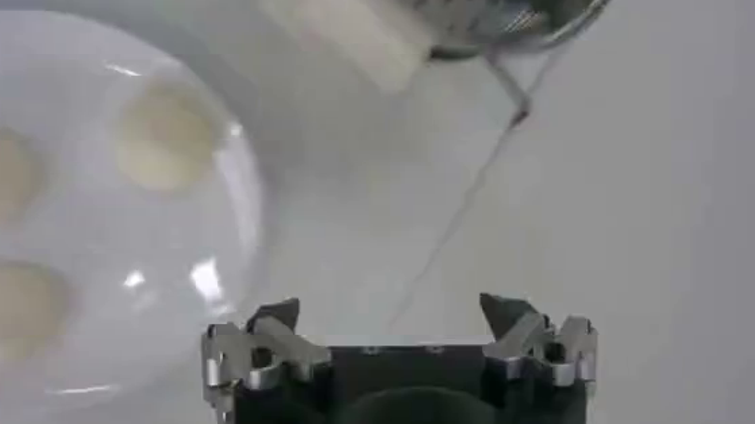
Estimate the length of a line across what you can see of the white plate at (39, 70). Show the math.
Real span ≈ 31.6 cm
Opposite edges: (99, 24), (99, 400)
Span in pixels = 400 - 24 = 376 px
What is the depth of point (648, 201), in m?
0.779
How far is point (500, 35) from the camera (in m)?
0.336
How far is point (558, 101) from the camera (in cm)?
62.5
